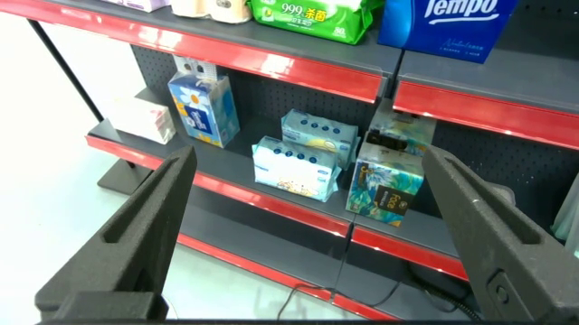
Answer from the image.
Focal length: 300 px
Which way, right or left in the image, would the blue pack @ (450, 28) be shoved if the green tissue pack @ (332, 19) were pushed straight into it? Right.
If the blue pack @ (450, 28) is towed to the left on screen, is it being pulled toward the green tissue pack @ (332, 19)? Yes.
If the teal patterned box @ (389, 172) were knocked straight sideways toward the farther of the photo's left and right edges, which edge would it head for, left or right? Left.
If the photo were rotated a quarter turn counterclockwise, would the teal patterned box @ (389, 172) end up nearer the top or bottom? Top.
